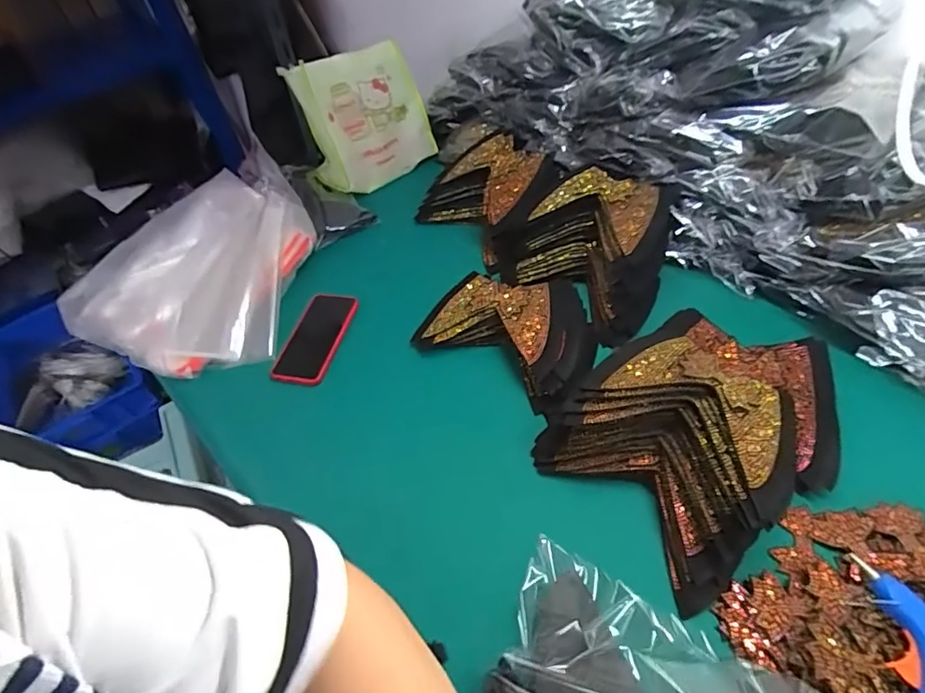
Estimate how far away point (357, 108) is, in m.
0.928
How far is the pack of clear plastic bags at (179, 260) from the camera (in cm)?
84.6
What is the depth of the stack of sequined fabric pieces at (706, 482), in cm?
55.0
